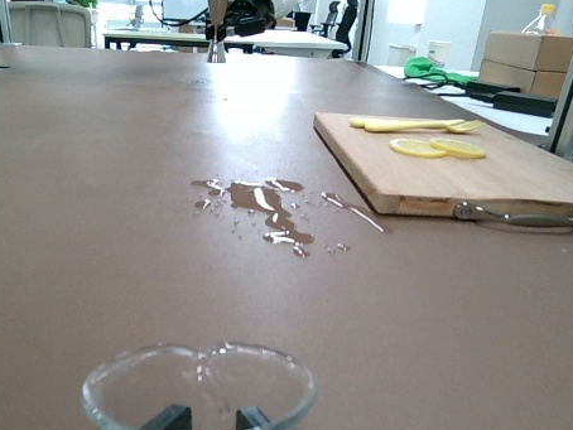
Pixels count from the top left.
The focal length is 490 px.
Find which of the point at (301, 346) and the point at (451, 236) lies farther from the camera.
the point at (451, 236)

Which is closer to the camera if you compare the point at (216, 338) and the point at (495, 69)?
the point at (216, 338)

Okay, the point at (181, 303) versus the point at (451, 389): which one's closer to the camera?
the point at (451, 389)

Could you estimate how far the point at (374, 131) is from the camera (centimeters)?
58.9 cm

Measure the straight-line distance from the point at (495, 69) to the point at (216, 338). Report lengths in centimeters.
118.5 cm

